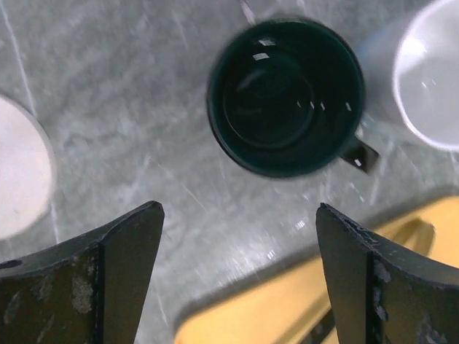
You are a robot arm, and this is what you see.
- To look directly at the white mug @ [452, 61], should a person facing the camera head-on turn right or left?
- Left
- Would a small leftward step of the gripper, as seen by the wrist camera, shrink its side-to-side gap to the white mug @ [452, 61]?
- No
